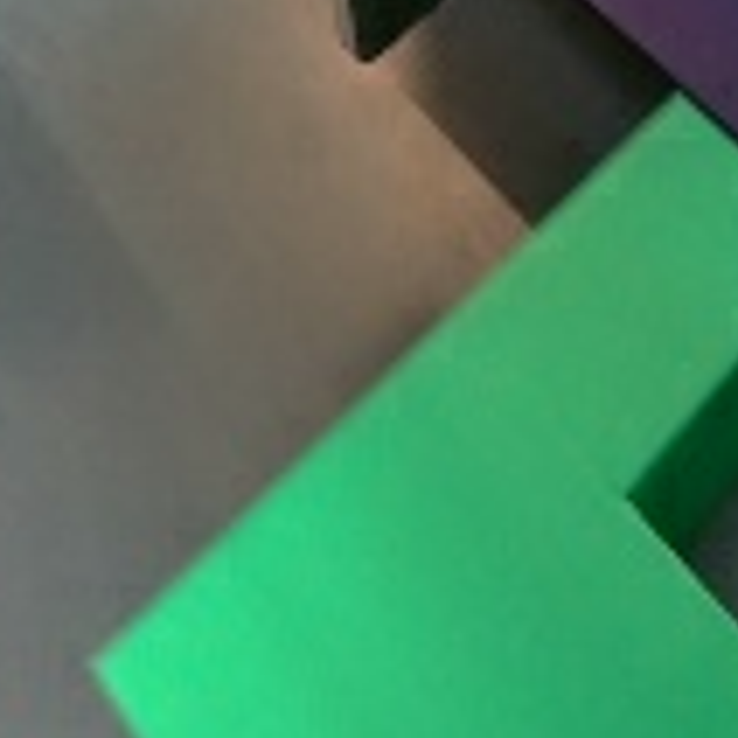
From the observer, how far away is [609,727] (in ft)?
0.37

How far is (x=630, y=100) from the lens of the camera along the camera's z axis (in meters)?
0.20

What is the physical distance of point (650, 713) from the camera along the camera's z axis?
0.11 metres

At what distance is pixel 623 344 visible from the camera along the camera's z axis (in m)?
0.14

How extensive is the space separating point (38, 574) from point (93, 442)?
0.02 metres

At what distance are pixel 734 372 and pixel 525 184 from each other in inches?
2.57

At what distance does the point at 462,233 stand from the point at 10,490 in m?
0.08

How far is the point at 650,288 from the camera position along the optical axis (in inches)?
5.53

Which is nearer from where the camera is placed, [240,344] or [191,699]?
[191,699]

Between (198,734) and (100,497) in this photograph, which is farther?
(100,497)

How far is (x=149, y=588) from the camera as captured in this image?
0.16 metres

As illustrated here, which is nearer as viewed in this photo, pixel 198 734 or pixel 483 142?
pixel 198 734

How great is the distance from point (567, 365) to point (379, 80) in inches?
3.33

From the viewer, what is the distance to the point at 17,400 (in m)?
0.18

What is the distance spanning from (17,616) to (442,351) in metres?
0.07

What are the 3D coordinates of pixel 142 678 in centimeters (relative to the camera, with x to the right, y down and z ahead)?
(-2.4, 2.5, 12.2)

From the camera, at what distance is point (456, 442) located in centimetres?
13.3

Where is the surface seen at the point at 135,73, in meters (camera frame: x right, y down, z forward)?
(-0.043, -0.041, 0.213)

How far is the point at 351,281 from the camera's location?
0.18 m

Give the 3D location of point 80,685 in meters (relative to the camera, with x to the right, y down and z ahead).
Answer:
(-0.039, 0.033, 0.156)

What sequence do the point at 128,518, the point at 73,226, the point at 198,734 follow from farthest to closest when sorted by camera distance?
the point at 73,226, the point at 128,518, the point at 198,734

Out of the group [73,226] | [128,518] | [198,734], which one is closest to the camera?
[198,734]
